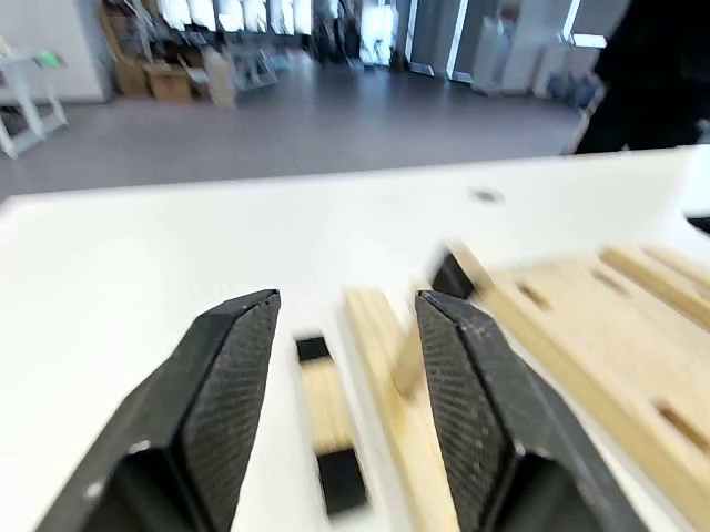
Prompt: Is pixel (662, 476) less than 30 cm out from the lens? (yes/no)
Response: Yes

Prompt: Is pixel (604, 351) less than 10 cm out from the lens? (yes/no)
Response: No

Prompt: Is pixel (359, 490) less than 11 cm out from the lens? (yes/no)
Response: No

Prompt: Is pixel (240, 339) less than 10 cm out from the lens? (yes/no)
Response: Yes

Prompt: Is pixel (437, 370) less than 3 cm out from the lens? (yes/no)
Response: No

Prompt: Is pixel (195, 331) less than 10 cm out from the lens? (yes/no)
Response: Yes

